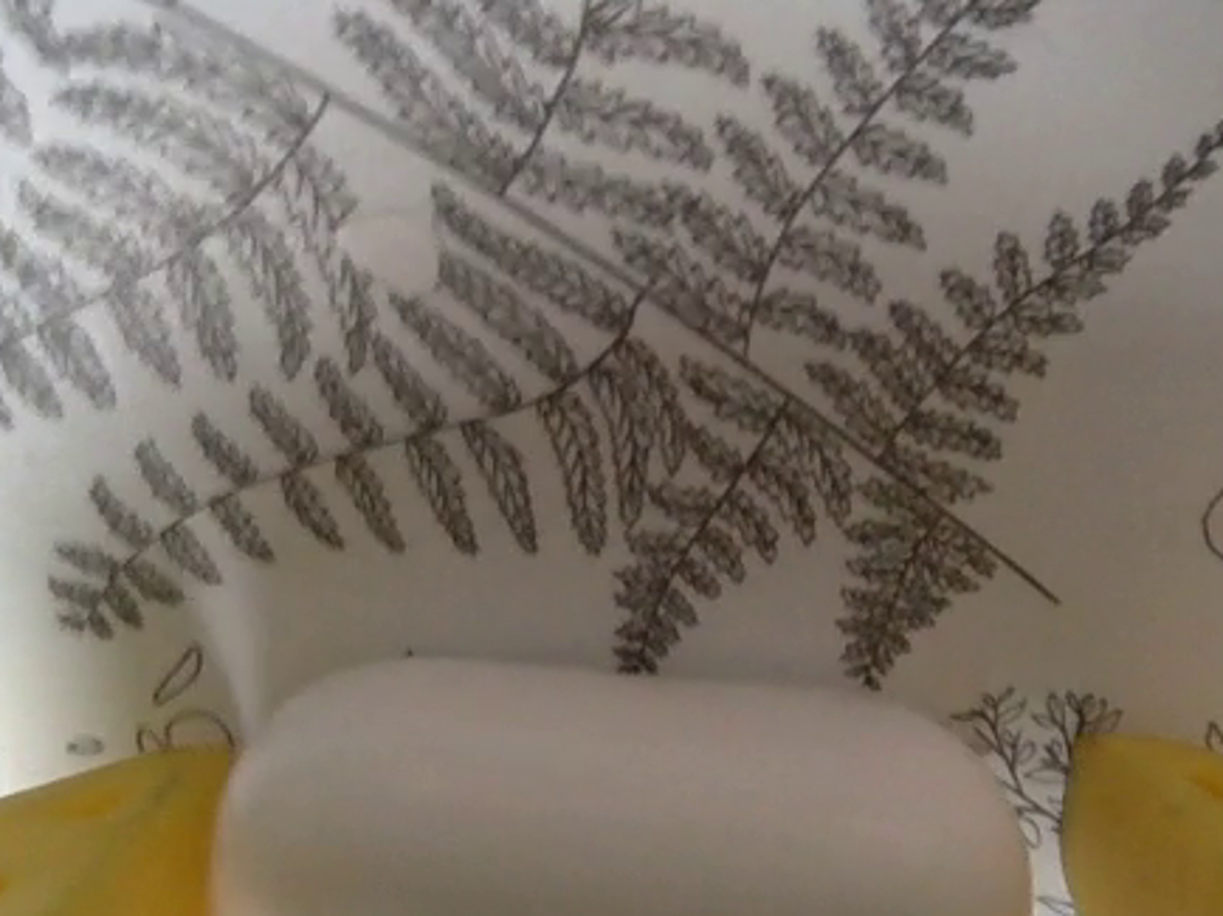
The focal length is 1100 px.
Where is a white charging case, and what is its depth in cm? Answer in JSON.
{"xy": [621, 852], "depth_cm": 7.4}
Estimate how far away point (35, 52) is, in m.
0.073
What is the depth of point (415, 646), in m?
0.089
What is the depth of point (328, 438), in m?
0.082
